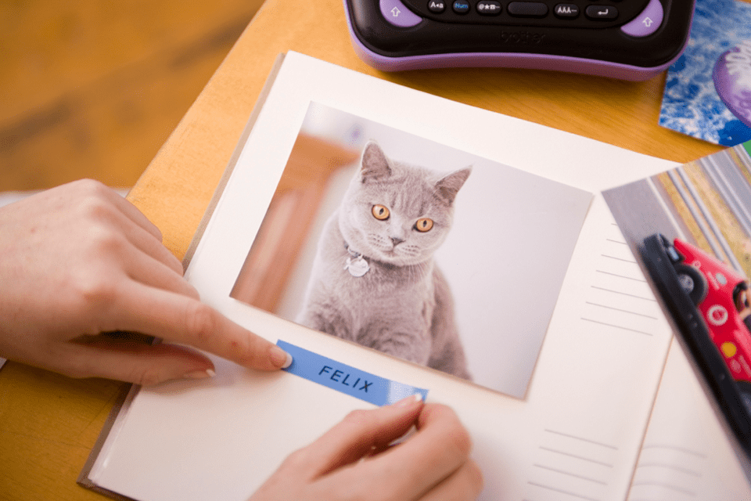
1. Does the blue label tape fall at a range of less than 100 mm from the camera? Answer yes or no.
no
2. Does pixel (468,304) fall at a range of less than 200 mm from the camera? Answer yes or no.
no
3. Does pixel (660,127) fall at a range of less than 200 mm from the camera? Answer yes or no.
no
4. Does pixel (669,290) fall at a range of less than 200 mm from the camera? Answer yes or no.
no
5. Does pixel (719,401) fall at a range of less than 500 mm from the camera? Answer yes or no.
yes
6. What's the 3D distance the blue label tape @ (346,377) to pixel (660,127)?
Just about 203 mm.
